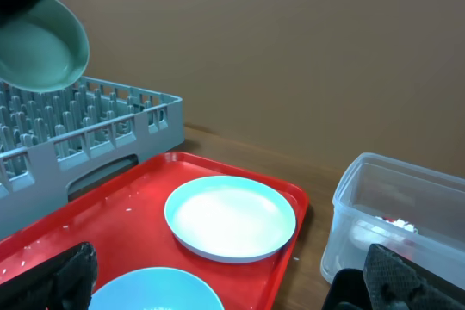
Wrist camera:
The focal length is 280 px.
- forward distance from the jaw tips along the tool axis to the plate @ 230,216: 26 cm.
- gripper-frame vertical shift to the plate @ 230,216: Down by 18 cm.
